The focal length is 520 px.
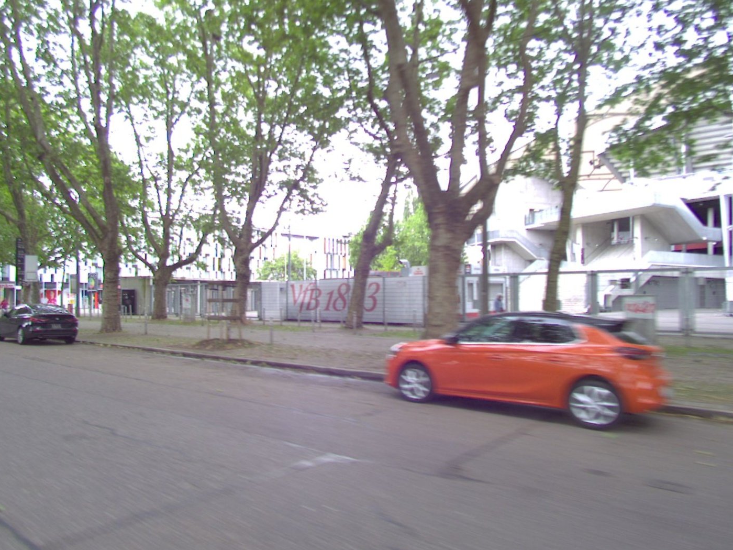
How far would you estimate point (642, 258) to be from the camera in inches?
2278

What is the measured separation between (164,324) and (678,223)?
52.5m

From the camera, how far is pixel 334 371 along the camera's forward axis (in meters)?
11.5

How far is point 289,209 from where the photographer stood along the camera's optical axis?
32877mm

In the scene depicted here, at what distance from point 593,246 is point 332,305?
44924mm

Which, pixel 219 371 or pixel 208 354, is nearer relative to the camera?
pixel 219 371

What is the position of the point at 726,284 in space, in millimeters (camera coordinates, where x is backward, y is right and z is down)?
(-40769, 26401, 674)

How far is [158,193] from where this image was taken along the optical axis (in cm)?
3142

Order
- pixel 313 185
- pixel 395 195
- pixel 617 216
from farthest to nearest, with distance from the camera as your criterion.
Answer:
pixel 617 216
pixel 313 185
pixel 395 195

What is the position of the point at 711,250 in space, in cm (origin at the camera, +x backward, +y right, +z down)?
(-6393, 3959, -268)

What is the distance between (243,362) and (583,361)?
8.90 meters

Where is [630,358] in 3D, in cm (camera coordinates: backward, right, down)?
(-648, 312, 97)

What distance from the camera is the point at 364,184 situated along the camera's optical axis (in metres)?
28.8

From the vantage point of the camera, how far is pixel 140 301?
4354cm

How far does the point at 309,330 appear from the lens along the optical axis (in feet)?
76.5

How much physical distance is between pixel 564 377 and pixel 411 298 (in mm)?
20906

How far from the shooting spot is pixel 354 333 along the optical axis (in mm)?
21050

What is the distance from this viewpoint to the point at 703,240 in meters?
58.7

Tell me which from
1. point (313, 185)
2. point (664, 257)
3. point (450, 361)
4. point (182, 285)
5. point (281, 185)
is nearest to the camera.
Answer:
point (450, 361)

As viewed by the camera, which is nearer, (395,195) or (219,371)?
(219,371)

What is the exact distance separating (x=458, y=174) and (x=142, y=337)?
14874 millimetres

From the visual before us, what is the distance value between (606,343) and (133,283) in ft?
145
